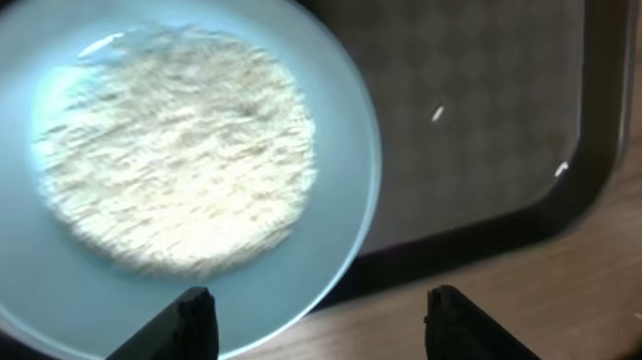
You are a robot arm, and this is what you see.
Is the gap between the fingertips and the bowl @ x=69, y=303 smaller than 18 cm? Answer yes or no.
Yes.
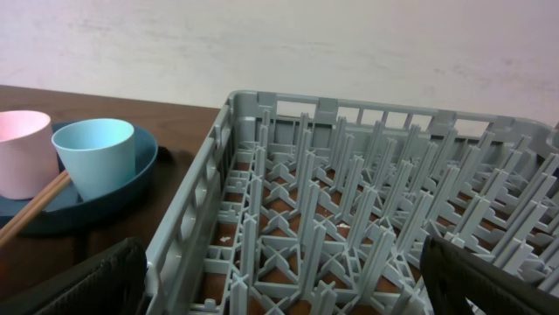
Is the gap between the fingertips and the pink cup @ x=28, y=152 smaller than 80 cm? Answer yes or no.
Yes.
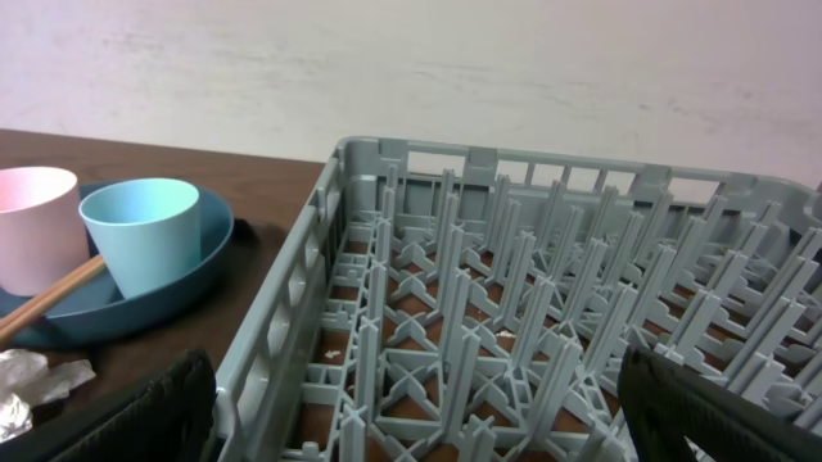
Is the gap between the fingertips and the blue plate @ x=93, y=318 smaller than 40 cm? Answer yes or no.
Yes.
